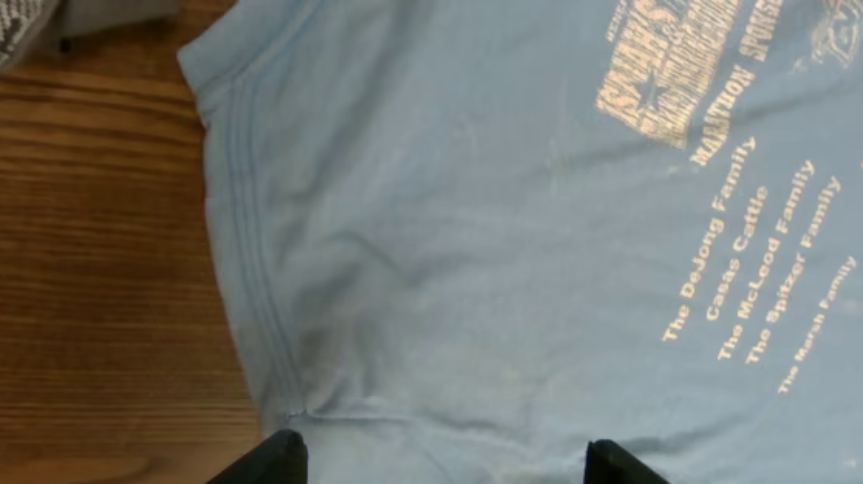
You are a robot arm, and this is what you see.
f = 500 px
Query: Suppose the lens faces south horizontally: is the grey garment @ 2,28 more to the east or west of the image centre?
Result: east
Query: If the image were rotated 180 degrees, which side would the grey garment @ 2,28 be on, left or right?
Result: right
